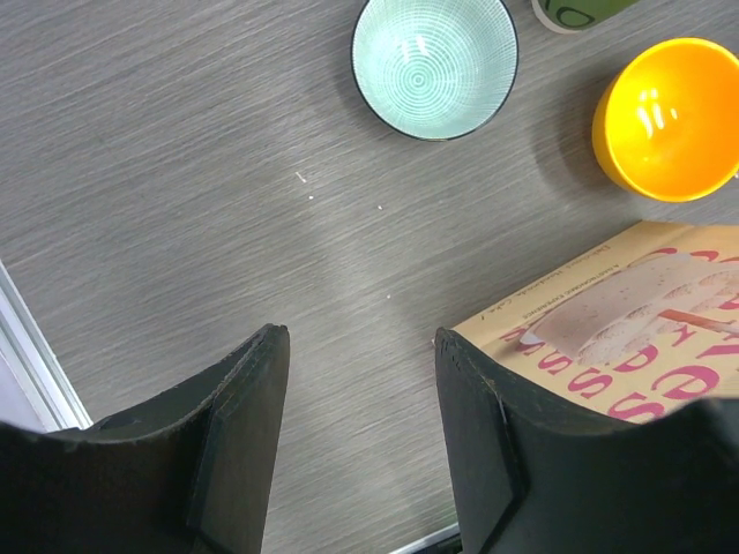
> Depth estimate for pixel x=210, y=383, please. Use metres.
About 0.094 m.
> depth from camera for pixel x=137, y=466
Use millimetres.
About 52 mm.
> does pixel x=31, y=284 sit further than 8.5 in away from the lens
Yes.
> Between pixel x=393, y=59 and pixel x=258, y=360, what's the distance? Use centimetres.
About 29.5 cm.
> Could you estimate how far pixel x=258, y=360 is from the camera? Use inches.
About 4.3 in.
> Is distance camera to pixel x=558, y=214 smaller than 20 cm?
No.
